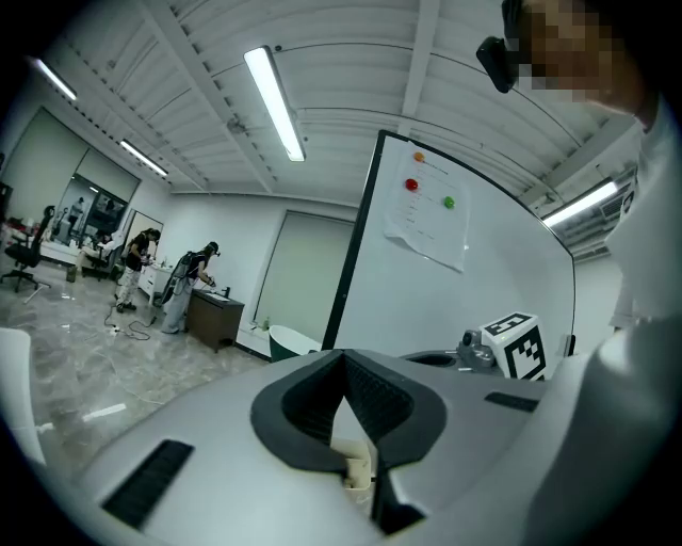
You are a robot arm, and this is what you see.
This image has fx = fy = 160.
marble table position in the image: not in frame
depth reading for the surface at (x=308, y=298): 2.50 m
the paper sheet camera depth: 0.31 m
